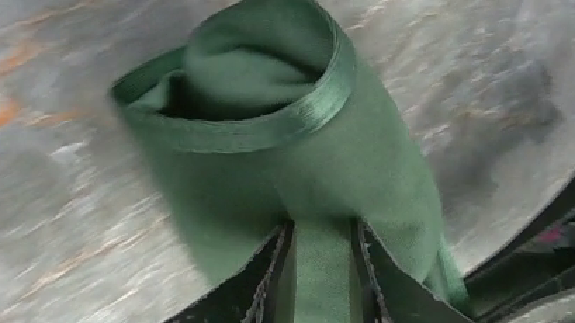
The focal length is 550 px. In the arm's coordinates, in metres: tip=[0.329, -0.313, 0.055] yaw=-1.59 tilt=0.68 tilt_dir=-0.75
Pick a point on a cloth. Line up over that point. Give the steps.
Cloth: pixel (260, 124)
Where the gripper would land: (312, 228)
Gap right in the picture ≈ -0.014 m
Gap up in the picture ≈ 0.033 m
Picture right, in the arm's axes = (cos(yaw), sin(yaw)) = (cos(-1.59), sin(-1.59)) = (-0.019, -1.000)
Picture up, in the arm's axes = (-sin(yaw), cos(yaw)) = (1.000, -0.019)
Move = gap right * picture right + gap up * picture up = -0.014 * (-0.019, -1.000) + 0.033 * (1.000, -0.019) = (0.033, 0.013) m
New position = tip + move = (0.329, -0.313) + (0.033, 0.013) = (0.362, -0.300) m
Distance to move = sqrt(0.033^2 + 0.013^2) = 0.035 m
Lined up before the move (within 0.02 m)? 0.035 >= 0.02, so no
